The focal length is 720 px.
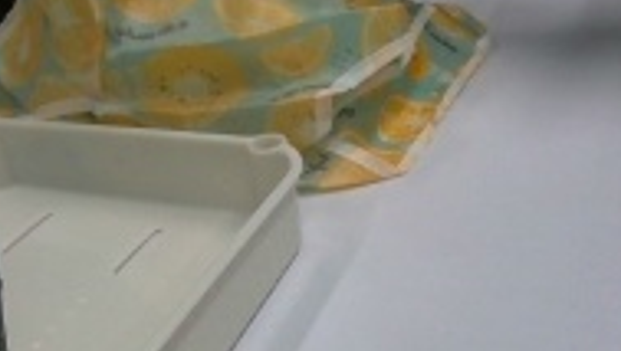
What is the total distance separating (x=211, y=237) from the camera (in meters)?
0.309

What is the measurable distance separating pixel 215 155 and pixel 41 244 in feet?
0.298

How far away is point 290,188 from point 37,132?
150 millimetres

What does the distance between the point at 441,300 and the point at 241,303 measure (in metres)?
0.074

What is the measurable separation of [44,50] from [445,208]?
204mm

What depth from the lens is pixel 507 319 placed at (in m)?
0.247

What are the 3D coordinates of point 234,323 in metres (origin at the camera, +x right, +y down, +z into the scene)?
(-0.027, 0.052, 0.246)

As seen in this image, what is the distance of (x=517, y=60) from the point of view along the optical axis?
437mm

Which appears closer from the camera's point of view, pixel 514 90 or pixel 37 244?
pixel 37 244

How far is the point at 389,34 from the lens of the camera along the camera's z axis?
34.4cm

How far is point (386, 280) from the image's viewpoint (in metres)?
0.274

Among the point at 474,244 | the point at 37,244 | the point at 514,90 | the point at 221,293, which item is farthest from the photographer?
the point at 514,90

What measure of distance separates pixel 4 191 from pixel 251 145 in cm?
15.1

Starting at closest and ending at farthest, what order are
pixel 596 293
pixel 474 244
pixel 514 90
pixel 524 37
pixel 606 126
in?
pixel 596 293 < pixel 474 244 < pixel 606 126 < pixel 514 90 < pixel 524 37

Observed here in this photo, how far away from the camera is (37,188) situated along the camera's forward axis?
36.4 cm

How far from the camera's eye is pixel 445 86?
1.324 ft

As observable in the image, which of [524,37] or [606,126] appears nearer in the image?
[606,126]

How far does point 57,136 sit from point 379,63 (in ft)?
0.515

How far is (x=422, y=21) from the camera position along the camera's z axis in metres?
0.376

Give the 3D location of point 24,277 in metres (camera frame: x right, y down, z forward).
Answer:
(-0.123, 0.044, 0.300)

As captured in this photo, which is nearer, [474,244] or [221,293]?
[221,293]

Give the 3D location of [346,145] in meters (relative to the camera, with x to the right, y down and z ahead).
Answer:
(0.017, -0.013, 0.338)

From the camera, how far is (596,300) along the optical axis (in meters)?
0.251
